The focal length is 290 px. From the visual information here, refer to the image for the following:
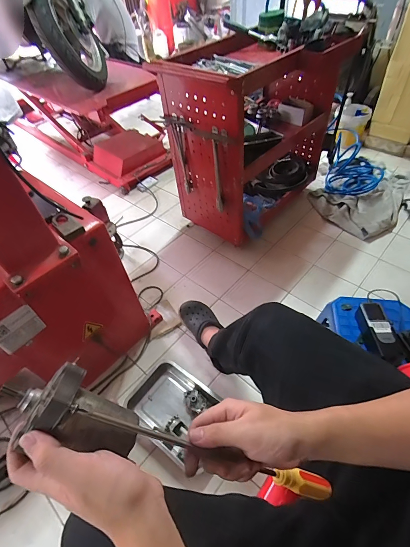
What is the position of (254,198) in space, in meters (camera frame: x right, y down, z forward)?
(0.237, -0.358, 1.414)

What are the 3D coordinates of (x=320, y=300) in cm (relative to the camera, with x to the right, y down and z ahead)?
(46.8, 11.2, 118.6)

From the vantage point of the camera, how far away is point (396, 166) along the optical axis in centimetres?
182.6

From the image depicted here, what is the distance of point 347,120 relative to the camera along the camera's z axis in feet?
6.280

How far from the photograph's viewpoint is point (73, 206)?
0.823 m

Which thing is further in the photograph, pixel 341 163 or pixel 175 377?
pixel 341 163

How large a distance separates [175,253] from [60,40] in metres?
1.077

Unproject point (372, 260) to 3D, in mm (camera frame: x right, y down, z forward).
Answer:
(761, -58, 1329)

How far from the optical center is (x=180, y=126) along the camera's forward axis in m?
1.081

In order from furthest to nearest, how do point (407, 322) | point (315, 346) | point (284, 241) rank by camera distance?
point (284, 241), point (407, 322), point (315, 346)

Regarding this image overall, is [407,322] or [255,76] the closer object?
[407,322]

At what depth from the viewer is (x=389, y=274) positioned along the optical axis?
4.151ft

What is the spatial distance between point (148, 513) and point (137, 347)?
913 millimetres

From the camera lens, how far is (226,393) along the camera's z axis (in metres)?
0.926

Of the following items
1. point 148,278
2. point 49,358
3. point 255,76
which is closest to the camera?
point 255,76

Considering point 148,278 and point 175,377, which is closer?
point 175,377

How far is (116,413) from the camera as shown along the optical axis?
26.3 centimetres

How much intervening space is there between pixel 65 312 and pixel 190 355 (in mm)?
506

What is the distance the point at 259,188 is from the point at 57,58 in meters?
1.114

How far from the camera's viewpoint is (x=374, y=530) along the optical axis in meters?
0.321

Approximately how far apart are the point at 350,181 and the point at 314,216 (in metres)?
0.361

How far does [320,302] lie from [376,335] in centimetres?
46.3

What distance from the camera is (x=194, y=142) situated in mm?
1101
